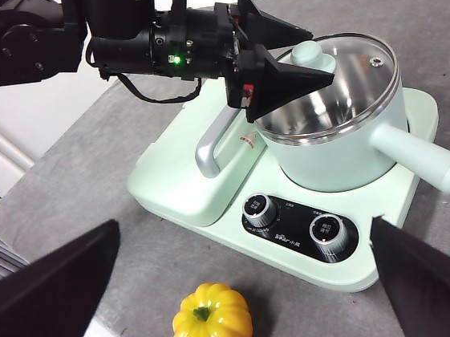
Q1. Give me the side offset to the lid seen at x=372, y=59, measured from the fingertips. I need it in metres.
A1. That's 0.131 metres right.

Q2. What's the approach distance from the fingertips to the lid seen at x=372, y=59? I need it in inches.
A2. Close to 10.8 inches.

